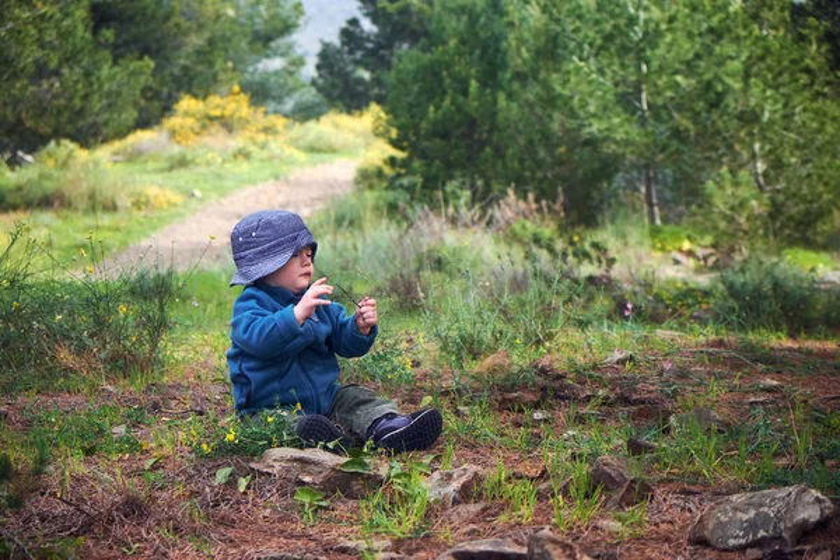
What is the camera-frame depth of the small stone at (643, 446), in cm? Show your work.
Edge pixels: (626, 444), (656, 449)
Actual span parallel to the image plane ≈ 11.0 cm
Apparent span = √((656 - 626)² + (449 - 444)²) = 30 px
Focal length ≈ 1040 px
Depth = focal length · actual span / apparent span = 1040 · 11.0 / 30 = 381.3 cm
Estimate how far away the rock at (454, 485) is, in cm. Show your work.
Edge pixels: (423, 487), (485, 473)
Actual span parallel to the image plane ≈ 20.4 cm
Apparent span = √((485 - 423)² + (487 - 473)²) = 64 px
Depth = focal length · actual span / apparent span = 1040 · 20.4 / 64 = 331.5 cm
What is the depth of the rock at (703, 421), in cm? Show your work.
Edge pixels: (669, 420), (729, 424)
Actual span parallel to the image plane ≈ 23.5 cm
Apparent span = √((729 - 669)² + (424 - 420)²) = 60 px
Depth = focal length · actual span / apparent span = 1040 · 23.5 / 60 = 407.3 cm
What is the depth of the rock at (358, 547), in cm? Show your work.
Edge pixels: (332, 547), (392, 545)
Actual span parallel to the image plane ≈ 17.5 cm
Apparent span = √((392 - 332)² + (547 - 545)²) = 60 px
Depth = focal length · actual span / apparent span = 1040 · 17.5 / 60 = 303.3 cm
